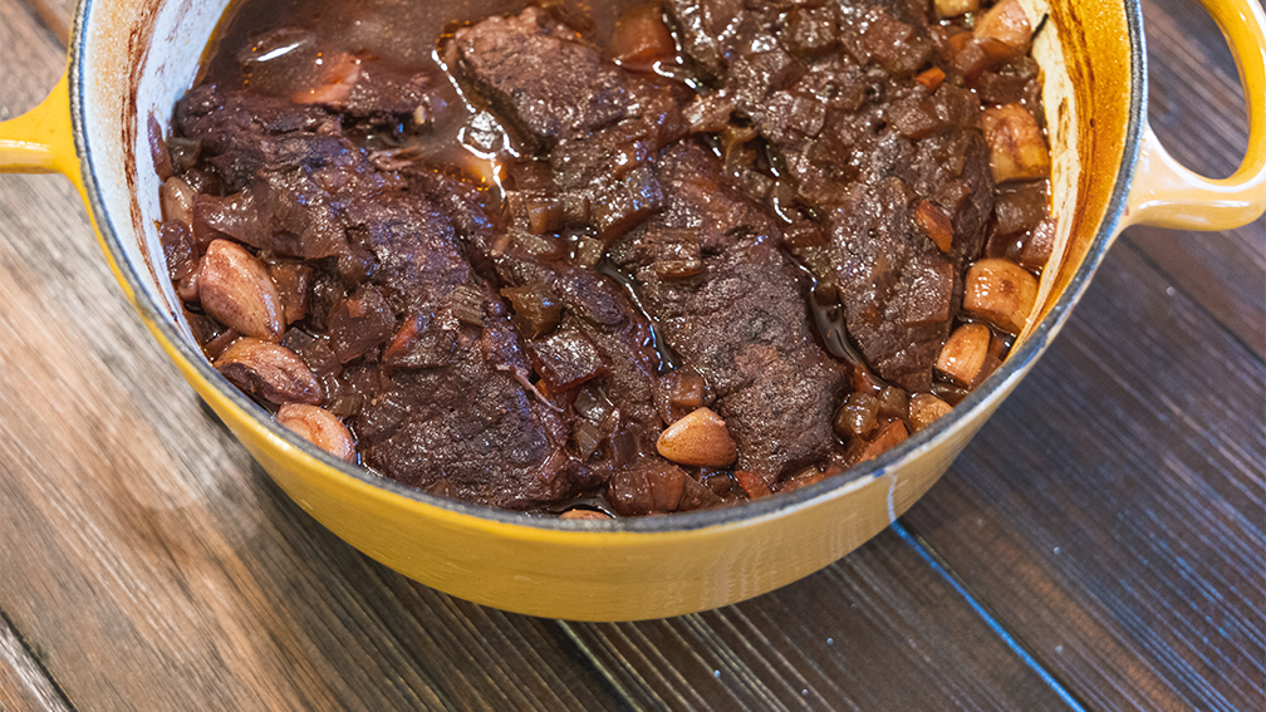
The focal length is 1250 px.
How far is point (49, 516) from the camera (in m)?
0.322
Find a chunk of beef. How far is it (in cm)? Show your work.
Position in the image: (737, 315)
Opposite edges: (661, 156), (805, 465)
Apparent size = √((805 − 661)² + (465 − 156)²) = 341 px
Actual size ≈ 8.5 cm
Depth = focal length × actual size ÷ apparent size = 1250 × 8.5 ÷ 341 = 31.2 cm
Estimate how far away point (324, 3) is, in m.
0.348
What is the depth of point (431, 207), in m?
0.318
